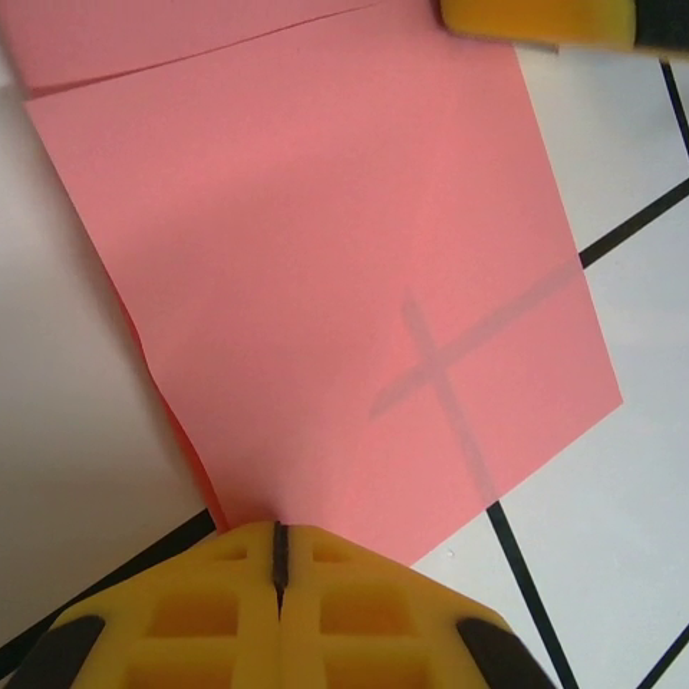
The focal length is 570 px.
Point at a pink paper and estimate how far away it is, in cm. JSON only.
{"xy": [320, 207], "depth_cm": 10.0}
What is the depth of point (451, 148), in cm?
11.2
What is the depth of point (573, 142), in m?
0.127
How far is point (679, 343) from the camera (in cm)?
14.3
